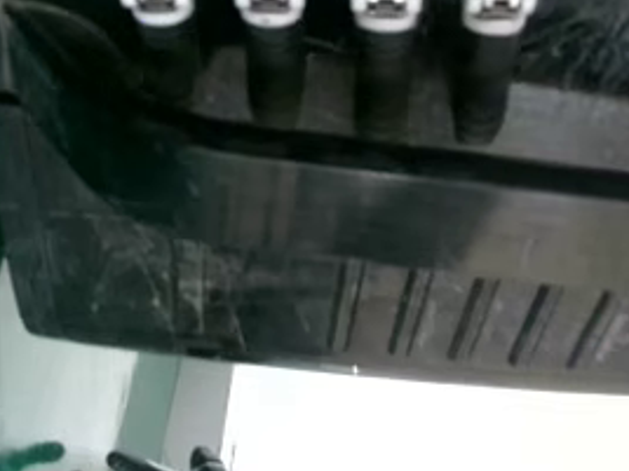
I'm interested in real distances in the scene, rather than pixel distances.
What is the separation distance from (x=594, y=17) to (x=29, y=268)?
0.150 metres

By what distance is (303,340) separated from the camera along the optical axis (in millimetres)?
244

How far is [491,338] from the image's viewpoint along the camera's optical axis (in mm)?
236

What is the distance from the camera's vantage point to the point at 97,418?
0.421 metres

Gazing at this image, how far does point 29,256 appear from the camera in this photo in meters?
0.224

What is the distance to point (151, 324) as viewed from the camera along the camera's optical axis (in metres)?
0.243

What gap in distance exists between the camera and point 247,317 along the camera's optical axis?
23.7 centimetres

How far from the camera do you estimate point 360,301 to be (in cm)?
22.9

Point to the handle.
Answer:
(484, 216)

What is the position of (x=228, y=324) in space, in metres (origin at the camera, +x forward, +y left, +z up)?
(0.241, 0.022, -0.024)

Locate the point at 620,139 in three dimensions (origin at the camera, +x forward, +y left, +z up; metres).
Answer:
(0.179, -0.062, 0.019)

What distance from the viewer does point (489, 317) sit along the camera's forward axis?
229 mm
